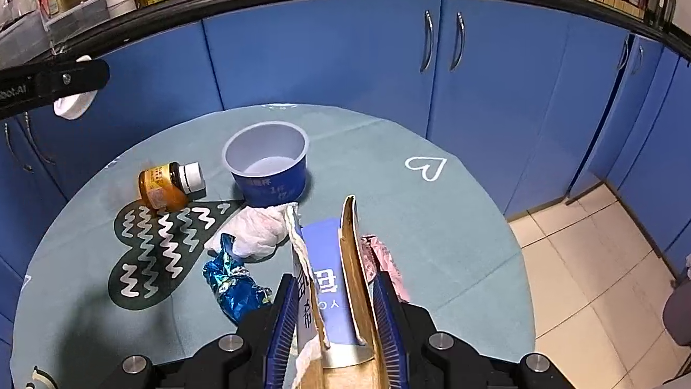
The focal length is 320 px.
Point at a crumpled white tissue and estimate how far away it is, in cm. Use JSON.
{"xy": [257, 232], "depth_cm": 26.7}
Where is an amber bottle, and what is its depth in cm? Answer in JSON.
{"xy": [167, 187], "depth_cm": 29.9}
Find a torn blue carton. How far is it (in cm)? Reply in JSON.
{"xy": [336, 290], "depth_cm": 12.2}
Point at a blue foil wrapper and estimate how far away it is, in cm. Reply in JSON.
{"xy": [236, 290], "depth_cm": 22.8}
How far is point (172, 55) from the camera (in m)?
0.38
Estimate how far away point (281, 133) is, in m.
0.33
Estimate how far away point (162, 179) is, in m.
0.30
